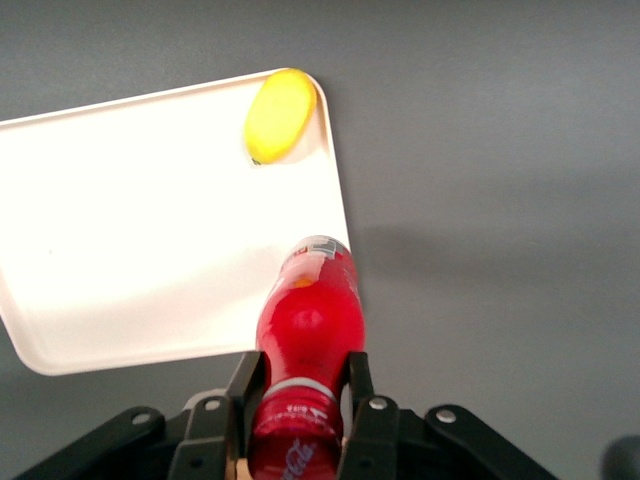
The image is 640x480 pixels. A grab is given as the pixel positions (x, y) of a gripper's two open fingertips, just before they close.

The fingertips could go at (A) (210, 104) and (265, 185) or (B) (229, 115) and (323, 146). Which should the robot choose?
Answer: B

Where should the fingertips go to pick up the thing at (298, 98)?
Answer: [[246, 100], [315, 137]]

